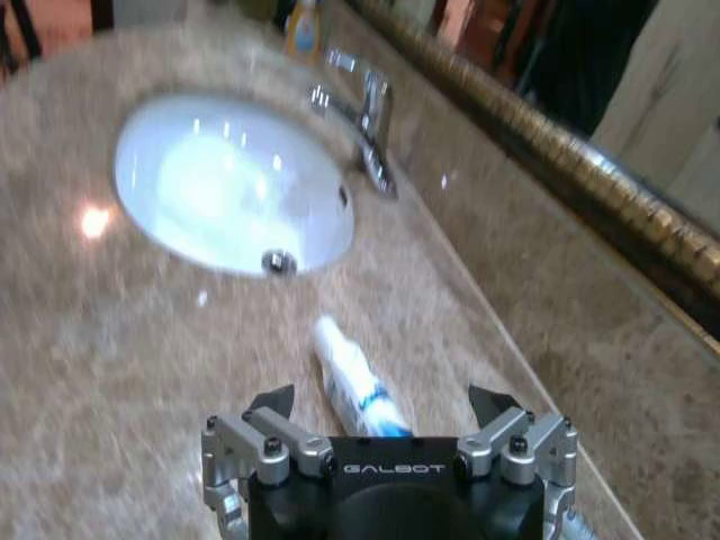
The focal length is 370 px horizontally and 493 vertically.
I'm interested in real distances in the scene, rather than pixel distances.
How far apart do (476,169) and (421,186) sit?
5.24 inches

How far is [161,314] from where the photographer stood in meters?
0.31

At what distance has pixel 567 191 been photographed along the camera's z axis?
382 millimetres

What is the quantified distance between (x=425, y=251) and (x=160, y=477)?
0.39 meters

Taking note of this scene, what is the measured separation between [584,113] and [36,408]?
5.571 ft

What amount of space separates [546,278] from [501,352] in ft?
0.26

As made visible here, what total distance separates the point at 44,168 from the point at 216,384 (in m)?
0.29

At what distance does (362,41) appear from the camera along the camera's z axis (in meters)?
0.87

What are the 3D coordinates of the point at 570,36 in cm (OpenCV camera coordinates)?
(76.2, -66.5, 132.6)

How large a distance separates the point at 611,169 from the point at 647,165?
8.092 ft

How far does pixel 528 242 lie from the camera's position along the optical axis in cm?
42.6

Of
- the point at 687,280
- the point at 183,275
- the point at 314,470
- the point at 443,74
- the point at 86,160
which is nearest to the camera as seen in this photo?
the point at 314,470

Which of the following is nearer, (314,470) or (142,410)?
(314,470)

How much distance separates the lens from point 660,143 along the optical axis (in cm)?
218.7

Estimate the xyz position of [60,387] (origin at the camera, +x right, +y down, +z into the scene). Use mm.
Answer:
(-203, 55, 244)

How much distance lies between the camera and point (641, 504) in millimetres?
310

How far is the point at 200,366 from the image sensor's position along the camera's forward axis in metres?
0.29

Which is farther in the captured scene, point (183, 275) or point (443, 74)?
point (443, 74)

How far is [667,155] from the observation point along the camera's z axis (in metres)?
2.25

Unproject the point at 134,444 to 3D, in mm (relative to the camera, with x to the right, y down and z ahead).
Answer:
(-148, 81, 236)

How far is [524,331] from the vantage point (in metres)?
0.42

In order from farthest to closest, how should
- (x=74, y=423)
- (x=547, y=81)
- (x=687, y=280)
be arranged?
(x=547, y=81) → (x=687, y=280) → (x=74, y=423)

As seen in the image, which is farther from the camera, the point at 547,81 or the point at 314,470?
the point at 547,81
